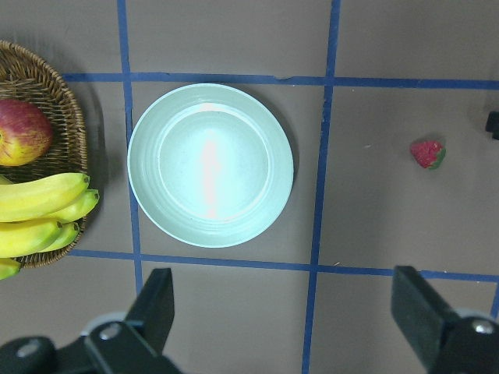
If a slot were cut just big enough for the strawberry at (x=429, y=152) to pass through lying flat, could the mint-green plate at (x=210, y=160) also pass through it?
no

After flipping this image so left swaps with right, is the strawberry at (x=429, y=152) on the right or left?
left

